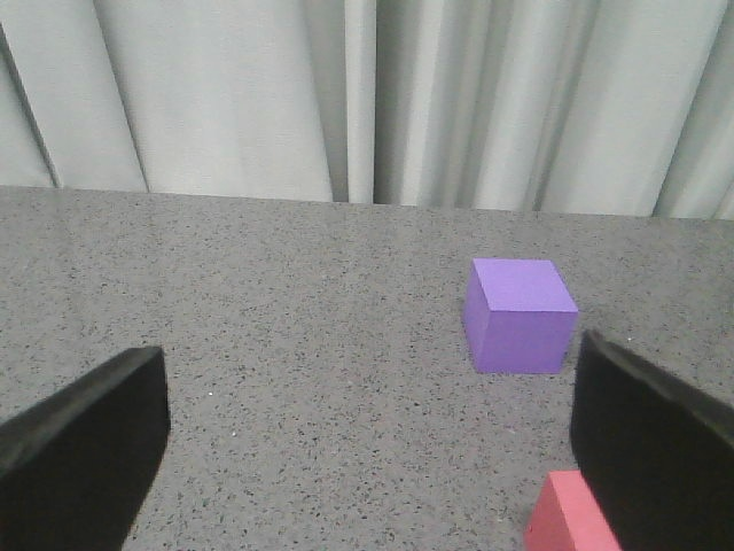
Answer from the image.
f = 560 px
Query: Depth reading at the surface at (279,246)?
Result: Around 20.9 inches.
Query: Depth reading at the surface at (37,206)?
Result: Around 22.3 inches.
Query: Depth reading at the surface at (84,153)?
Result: Around 22.5 inches.
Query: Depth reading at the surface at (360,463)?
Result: Around 13.6 inches.
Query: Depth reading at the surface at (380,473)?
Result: Around 13.4 inches.
